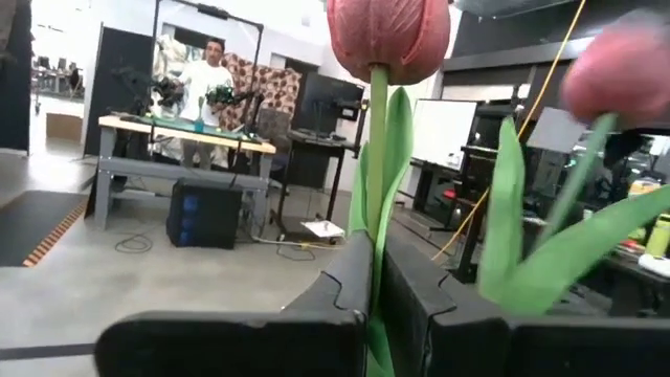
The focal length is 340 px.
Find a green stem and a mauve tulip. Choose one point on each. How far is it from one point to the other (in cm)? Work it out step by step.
Green stem: at (380, 73), depth: about 10.5 cm
Mauve tulip: at (389, 32), depth: about 9.8 cm
Difference in the image plane: about 1.0 cm
Depth difference = 10.5 - 9.8 = 0.7 cm
Distance = sqrt(difference in the image plane^2 + depth difference^2) = sqrt(1.0^2 + 0.7^2) = 1.2 cm
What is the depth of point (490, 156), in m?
2.363
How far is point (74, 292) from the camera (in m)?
1.774
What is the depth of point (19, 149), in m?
4.142
